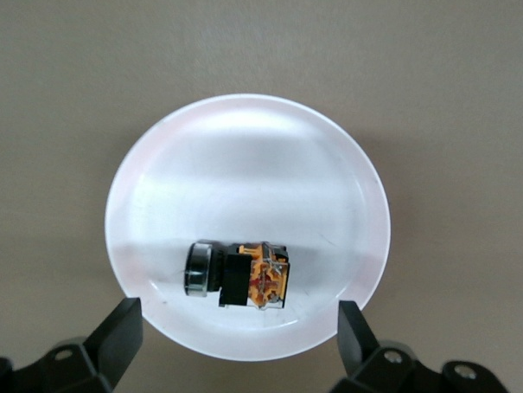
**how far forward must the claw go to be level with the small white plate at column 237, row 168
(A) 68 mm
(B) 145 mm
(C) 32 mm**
A

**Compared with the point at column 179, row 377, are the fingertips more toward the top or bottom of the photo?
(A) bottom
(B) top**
B

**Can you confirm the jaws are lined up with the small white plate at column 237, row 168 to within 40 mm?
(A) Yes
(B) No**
B

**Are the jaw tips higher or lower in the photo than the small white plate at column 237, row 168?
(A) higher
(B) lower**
B

